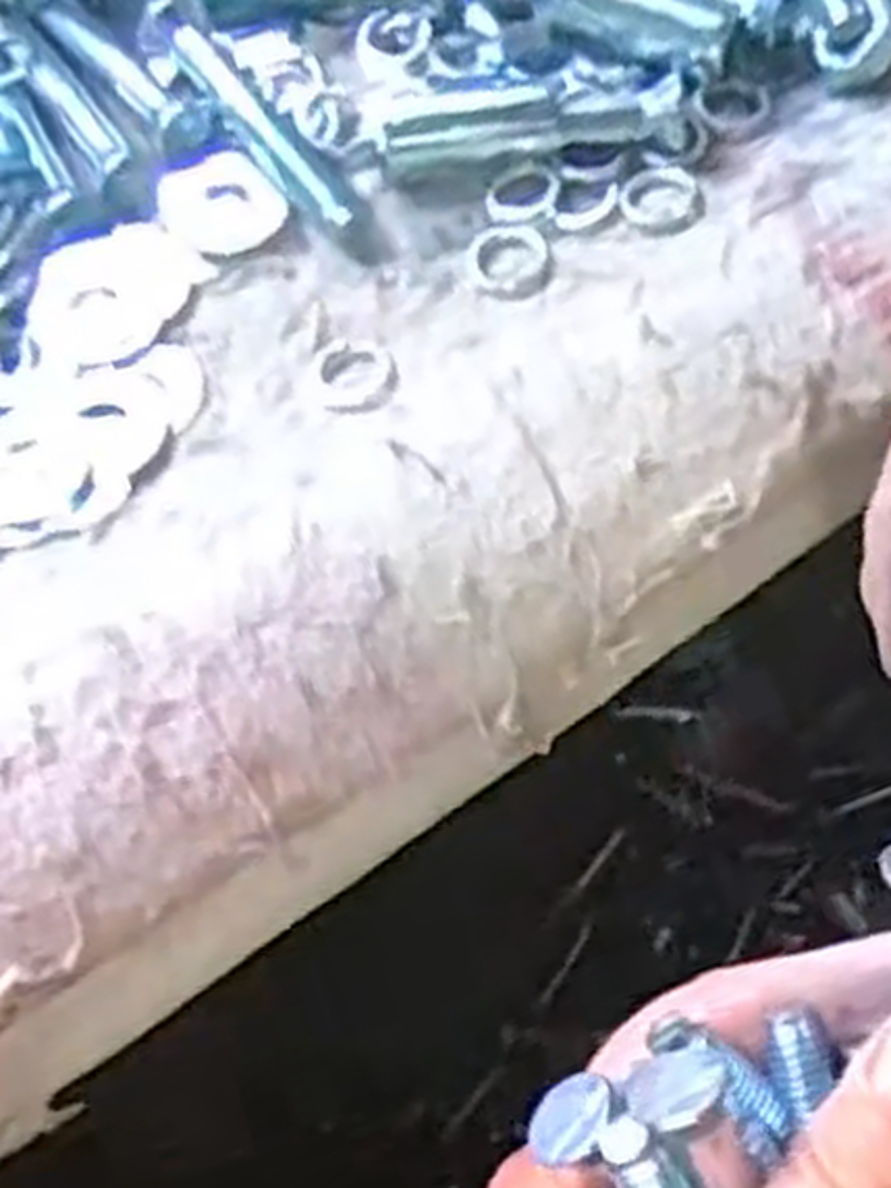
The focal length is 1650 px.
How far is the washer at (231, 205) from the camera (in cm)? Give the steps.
Opposite edges: (182, 168), (258, 249)
Real size ≈ 2.0 cm
Apparent size = √((258 − 182)² + (249 − 168)²) = 111 px
Distance = focal length × real size / apparent size = 1650 × 2.0 / 111 = 29.7 cm
